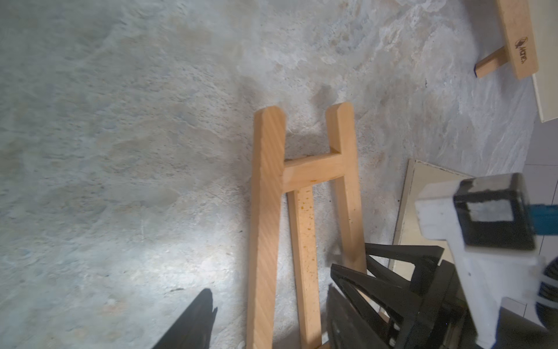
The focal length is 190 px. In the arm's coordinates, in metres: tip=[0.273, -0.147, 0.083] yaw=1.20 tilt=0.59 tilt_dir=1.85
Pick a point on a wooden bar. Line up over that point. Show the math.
Wooden bar: at (299, 198)
Where the gripper would land: (229, 240)
Error right in the picture ≈ 0.057 m
Error up in the picture ≈ 0.030 m
Picture right, in the arm's axes = (cos(yaw), sin(yaw)) = (cos(1.20), sin(1.20)) = (0.362, 0.932)
Picture up, in the arm's axes = (-sin(yaw), cos(yaw)) = (-0.932, 0.362)
Move = error right × picture right + error up × picture up = 0.057 × (0.362, 0.932) + 0.030 × (-0.932, 0.362) = (-0.007, 0.064) m
Goal = tip + move = (0.273, -0.147) + (-0.007, 0.064) = (0.266, -0.083) m
Length of the move = √((-0.007)² + 0.064²) = 0.064 m
Lined up to begin with (within 0.02 m)? 0.064 ≥ 0.02, so no
